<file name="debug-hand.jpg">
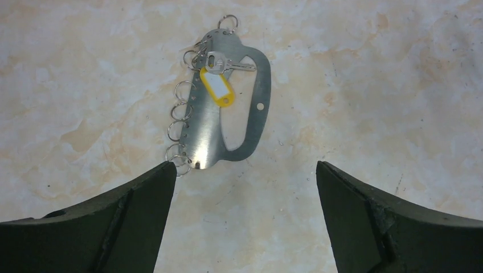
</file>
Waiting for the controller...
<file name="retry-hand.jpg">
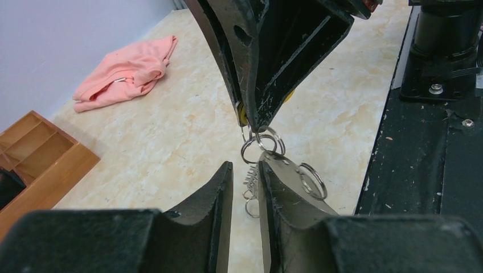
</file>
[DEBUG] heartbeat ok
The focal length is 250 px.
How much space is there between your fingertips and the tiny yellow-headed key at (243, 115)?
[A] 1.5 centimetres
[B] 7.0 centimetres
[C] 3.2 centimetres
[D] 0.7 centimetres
C
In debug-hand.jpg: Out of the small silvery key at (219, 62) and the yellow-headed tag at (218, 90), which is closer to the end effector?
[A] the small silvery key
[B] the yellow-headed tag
B
